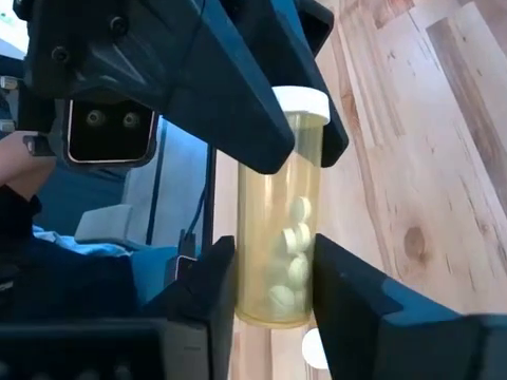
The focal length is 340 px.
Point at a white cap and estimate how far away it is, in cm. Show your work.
Position in the image: (301, 99)
Edge pixels: (274, 93), (328, 108)
Apparent size = sqrt((328 - 274)^2 + (108 - 93)^2) = 56 px
Actual size ≈ 1.6 cm
Depth = focal length * actual size / apparent size = 340 * 1.6 / 56 = 9.7 cm
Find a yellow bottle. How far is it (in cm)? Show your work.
Position in the image: (278, 196)
Edge pixels: (238, 203), (316, 210)
Apparent size = sqrt((316 - 238)^2 + (210 - 203)^2) = 78 px
Actual size ≈ 2.2 cm
Depth = focal length * actual size / apparent size = 340 * 2.2 / 78 = 9.6 cm
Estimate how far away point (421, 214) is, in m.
0.287
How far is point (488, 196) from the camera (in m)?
0.259
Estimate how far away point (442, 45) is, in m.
0.333
